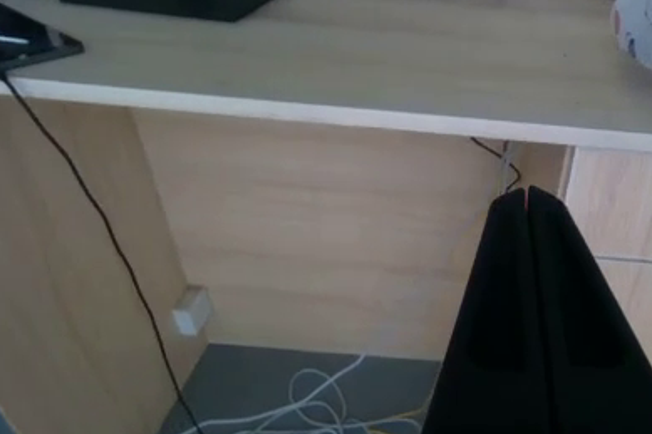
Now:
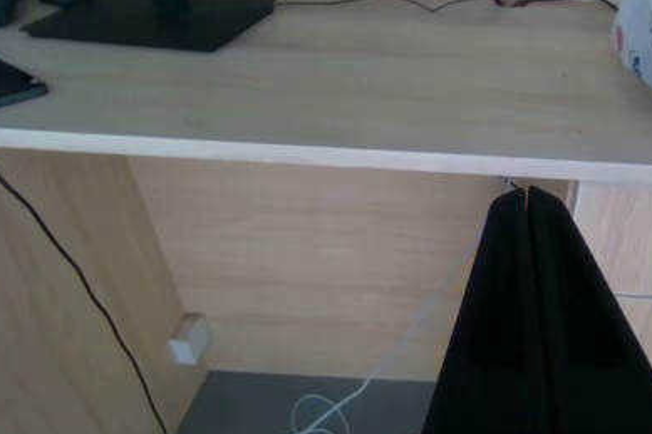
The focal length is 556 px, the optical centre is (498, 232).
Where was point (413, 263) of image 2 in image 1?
[412, 242]
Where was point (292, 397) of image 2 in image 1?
[289, 371]
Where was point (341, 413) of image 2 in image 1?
[336, 386]
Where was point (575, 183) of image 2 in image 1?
[571, 148]
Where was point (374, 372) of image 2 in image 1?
[369, 349]
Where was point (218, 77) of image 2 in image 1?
[241, 44]
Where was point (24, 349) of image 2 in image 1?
[38, 306]
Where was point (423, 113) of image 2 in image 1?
[433, 82]
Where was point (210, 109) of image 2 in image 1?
[235, 71]
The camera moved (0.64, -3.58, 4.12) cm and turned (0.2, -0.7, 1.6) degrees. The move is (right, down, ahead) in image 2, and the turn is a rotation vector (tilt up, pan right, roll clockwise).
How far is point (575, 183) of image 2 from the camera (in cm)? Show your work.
Same point in image 1: (571, 148)
Lens distortion: small
Corrected for the turn = (571, 148) rotated by (-0.2, 0.7, -1.6) degrees = (576, 148)
Shift in y = 148 − 183 = -35 px
Pixels from centre = 148 − 232 = -84 px
Depth = (focal length × move down − pixels from centre × move ahead) / shift = (556 × (-3.58) − (-84) × 4.12) / (-35) = (-1990.48 − (-346.08)) / (-35) = -1644.4 / (-35) = 47.0 cm
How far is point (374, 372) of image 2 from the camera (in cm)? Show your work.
Same point in image 1: (369, 349)
Lens distortion: small
Corrected for the turn = (369, 349) rotated by (-0.2, 0.7, -1.6) degrees = (379, 354)
Shift in y = 354 − 372 = -18 px
Pixels from centre = 354 − 232 = 122 px
Depth = (focal length × move down − pixels from centre × move ahead) / shift = (556 × (-3.58) − 122 × 4.12) / (-18) = (-1990.48 − 502.64) / (-18) = -2493.12 / (-18) = 138.5 cm
